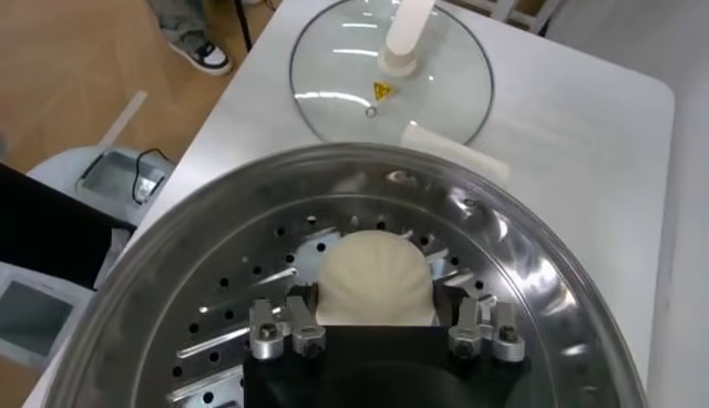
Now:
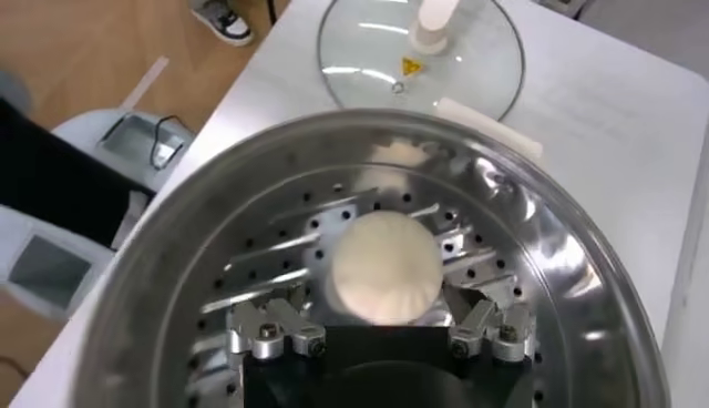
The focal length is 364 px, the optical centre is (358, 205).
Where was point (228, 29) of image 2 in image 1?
[206, 59]
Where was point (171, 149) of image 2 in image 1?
[152, 182]
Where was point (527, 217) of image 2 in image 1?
[501, 238]
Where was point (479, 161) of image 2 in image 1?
[448, 187]
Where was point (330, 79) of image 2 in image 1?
[303, 107]
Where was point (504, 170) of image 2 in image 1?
[473, 194]
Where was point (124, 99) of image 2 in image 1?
[103, 135]
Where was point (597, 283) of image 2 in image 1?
[572, 300]
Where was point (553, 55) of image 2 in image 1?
[520, 72]
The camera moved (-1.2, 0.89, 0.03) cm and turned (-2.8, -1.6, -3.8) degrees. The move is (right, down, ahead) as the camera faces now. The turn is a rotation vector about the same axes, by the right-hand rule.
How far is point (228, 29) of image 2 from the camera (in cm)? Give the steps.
In image 1: (206, 59)
Lens distortion: small
Without the rotation = (206, 59) rotated by (2.8, 1.6, 3.8) degrees = (225, 30)
Shift in x = 225 - 228 = -3 px, too small to triangulate
Estimated depth ~ 131.7 cm
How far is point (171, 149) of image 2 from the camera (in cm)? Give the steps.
In image 1: (152, 182)
Lens distortion: small
Without the rotation = (152, 182) rotated by (2.8, 1.6, 3.8) degrees = (167, 151)
Shift in x = 167 - 171 = -4 px, too small to triangulate
Estimated depth ~ 102.0 cm
